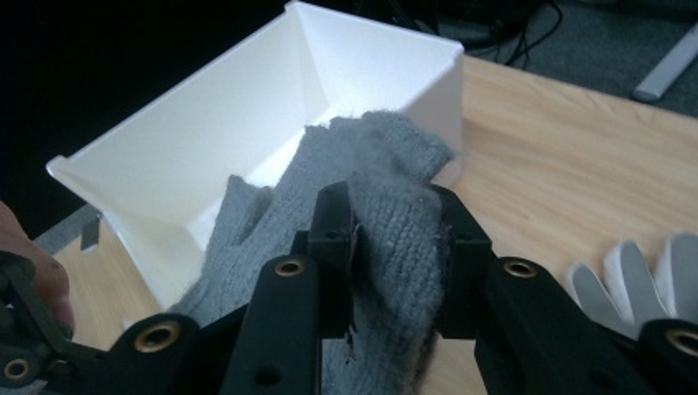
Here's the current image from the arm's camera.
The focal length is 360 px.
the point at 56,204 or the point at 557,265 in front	point at 557,265
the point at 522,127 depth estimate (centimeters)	39.5
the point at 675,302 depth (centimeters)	23.7
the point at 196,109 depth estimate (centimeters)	35.8
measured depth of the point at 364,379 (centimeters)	8.3
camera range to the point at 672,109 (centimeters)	109.3
